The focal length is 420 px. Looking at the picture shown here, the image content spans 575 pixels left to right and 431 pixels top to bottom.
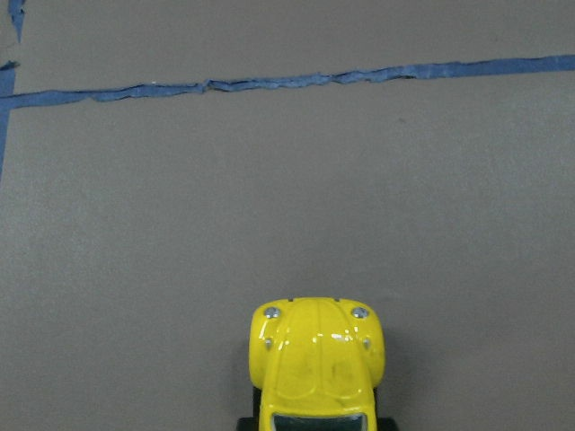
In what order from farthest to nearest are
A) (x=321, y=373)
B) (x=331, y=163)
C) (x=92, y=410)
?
(x=331, y=163) > (x=92, y=410) > (x=321, y=373)

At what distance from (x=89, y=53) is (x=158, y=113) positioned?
5.6 centimetres

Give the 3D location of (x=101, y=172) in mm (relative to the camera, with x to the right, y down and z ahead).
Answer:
(-92, -22, 205)

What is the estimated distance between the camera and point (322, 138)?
0.210 metres

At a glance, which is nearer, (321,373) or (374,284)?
(321,373)

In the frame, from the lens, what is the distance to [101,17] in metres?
0.234

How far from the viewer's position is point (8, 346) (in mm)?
180

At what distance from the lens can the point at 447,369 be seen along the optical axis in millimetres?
176

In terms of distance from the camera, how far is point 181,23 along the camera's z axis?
232mm

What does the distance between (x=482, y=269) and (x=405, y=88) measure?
0.100m

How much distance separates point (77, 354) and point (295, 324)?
10.4 cm

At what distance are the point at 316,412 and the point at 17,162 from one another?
185 mm

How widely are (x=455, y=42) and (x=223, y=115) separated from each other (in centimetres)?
13.3

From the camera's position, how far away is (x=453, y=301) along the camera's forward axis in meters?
0.185

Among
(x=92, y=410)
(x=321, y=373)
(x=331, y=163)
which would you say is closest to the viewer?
(x=321, y=373)

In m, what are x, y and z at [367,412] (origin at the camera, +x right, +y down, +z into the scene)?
(0.024, 0.059, 0.126)

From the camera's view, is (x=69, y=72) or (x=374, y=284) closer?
(x=374, y=284)

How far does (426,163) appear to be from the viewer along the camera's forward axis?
0.675 feet

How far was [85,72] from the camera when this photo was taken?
0.730 feet

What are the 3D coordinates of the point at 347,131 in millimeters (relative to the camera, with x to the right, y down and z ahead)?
(30, -44, 211)

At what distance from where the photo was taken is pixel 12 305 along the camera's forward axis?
0.608ft

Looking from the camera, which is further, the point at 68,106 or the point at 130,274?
the point at 68,106

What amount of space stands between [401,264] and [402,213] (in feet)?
0.081
